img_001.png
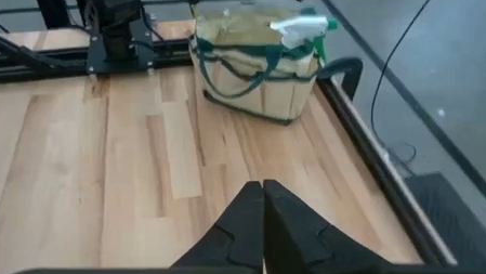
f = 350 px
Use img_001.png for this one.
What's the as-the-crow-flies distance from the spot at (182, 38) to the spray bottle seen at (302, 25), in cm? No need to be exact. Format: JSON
{"result_cm": 31}
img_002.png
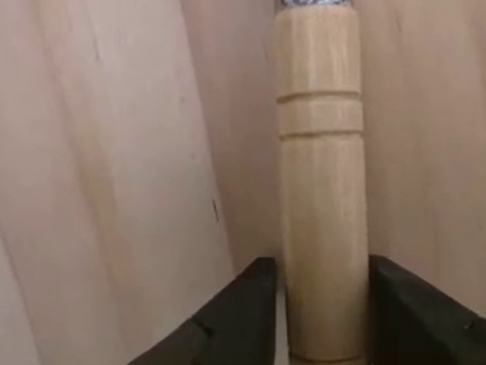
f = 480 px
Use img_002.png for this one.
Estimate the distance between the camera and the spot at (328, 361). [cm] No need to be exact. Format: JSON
{"result_cm": 9}
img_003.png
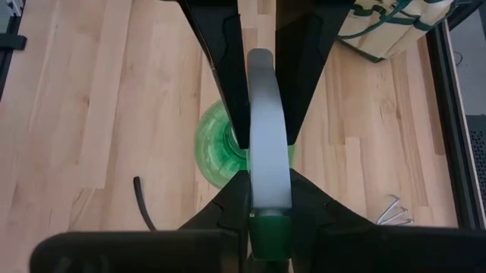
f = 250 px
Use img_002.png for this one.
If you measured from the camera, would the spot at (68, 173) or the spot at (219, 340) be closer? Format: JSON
{"result": "spot at (219, 340)"}
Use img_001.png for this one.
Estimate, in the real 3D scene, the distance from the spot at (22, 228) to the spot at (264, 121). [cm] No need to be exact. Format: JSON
{"result_cm": 39}
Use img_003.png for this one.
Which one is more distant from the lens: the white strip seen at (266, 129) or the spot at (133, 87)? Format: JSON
{"result": "spot at (133, 87)"}
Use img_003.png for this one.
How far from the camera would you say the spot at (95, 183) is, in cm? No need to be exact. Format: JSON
{"result_cm": 37}
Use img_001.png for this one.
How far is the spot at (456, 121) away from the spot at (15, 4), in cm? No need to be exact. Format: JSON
{"result_cm": 305}
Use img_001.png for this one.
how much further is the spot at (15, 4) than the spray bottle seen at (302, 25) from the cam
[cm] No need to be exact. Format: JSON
{"result_cm": 202}
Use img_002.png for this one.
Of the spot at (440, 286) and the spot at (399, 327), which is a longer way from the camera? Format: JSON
{"result": "spot at (440, 286)"}
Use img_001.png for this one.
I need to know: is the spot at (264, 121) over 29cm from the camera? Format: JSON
{"result": true}
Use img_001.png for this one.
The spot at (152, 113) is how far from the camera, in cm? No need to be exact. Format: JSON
{"result_cm": 60}
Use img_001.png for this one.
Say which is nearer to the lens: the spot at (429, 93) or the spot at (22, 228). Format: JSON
{"result": "spot at (22, 228)"}
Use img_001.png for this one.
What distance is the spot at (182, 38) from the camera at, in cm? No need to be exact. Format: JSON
{"result_cm": 72}
